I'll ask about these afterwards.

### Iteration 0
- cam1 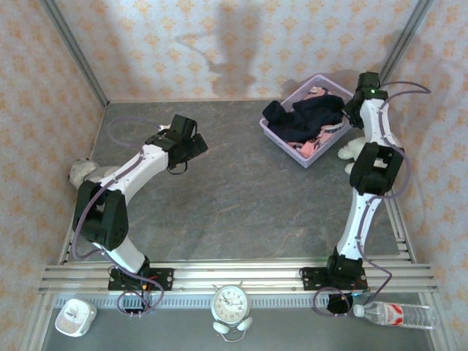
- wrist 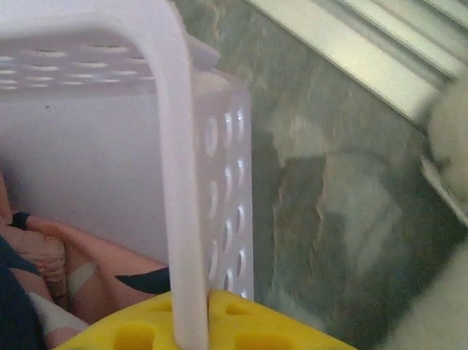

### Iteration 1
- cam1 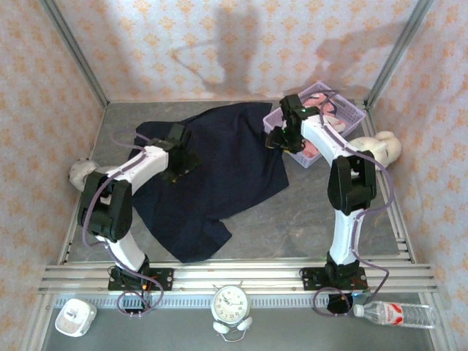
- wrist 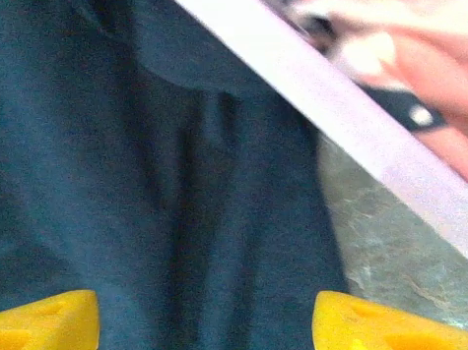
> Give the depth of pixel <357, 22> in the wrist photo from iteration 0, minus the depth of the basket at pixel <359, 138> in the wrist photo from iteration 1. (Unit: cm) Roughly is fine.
11 cm
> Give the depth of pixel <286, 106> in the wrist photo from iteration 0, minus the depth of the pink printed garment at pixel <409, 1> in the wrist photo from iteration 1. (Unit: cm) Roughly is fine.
10 cm
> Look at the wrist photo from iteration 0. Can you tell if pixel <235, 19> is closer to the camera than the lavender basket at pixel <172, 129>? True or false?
false
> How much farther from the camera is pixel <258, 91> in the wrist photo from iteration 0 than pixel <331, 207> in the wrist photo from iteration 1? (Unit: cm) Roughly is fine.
3 cm
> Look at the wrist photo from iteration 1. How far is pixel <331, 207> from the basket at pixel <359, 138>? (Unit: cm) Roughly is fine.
9 cm
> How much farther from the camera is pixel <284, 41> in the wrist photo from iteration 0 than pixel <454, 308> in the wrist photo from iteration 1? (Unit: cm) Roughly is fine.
3 cm
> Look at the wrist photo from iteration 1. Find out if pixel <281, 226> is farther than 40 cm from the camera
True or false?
false
